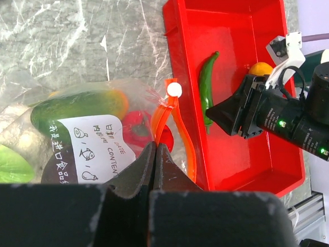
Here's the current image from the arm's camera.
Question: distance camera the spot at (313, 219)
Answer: 67.2 centimeters

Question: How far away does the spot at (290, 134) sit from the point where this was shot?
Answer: 29.4 centimeters

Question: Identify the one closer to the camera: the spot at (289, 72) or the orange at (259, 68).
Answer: the spot at (289, 72)

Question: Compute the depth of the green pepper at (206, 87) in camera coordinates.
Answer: 43.0 centimeters

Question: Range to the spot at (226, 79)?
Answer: 49.0 centimeters

